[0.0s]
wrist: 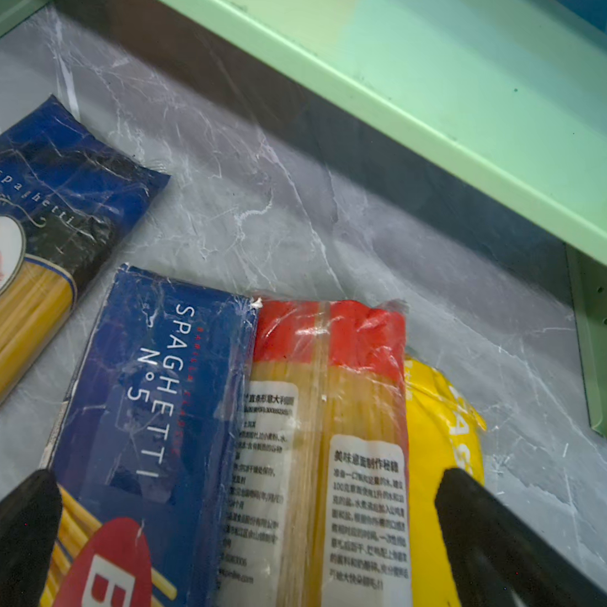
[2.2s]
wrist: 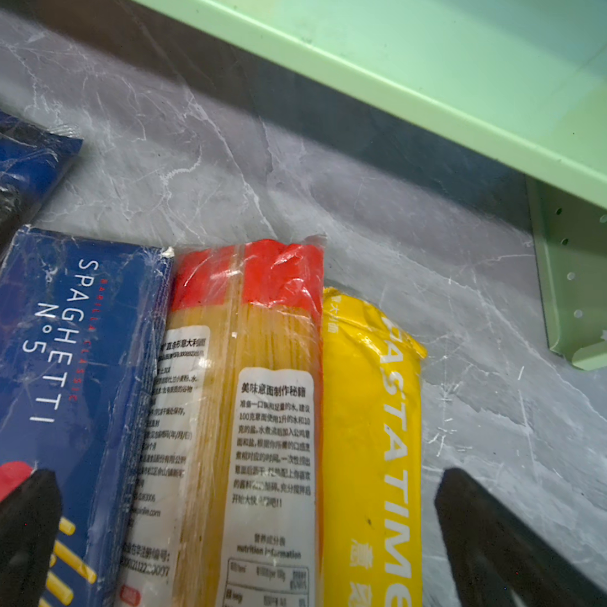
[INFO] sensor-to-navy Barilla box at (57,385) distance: 145 millimetres
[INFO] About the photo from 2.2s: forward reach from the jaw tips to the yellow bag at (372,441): 58 millimetres
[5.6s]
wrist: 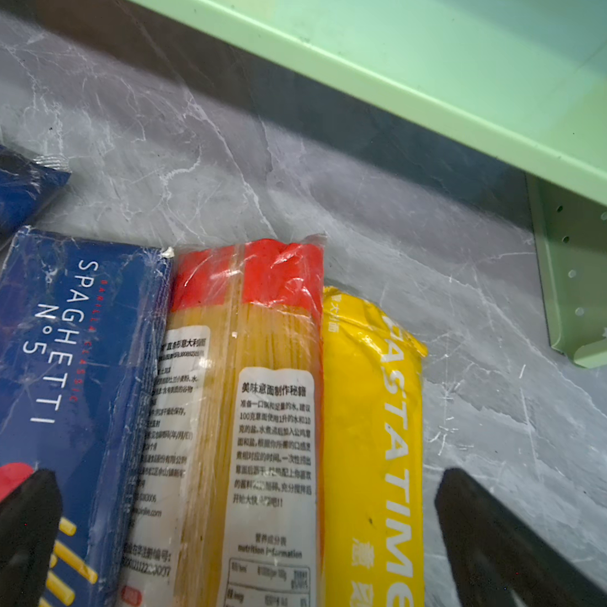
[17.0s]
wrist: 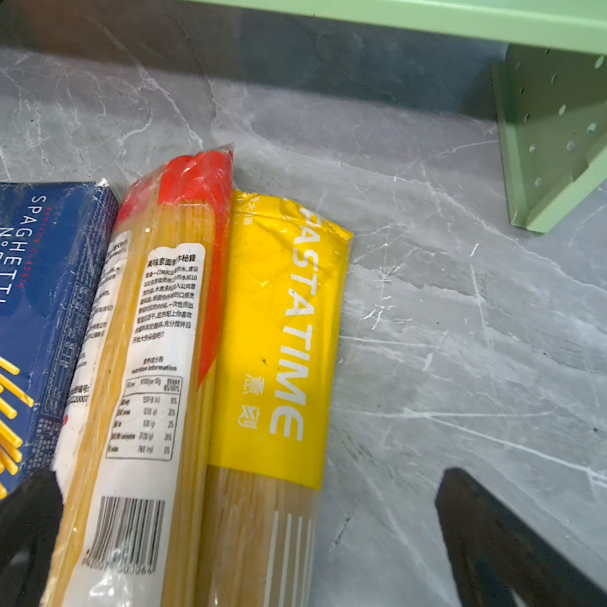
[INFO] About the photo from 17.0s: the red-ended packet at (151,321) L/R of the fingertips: left
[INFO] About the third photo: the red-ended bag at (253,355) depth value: 163 millimetres
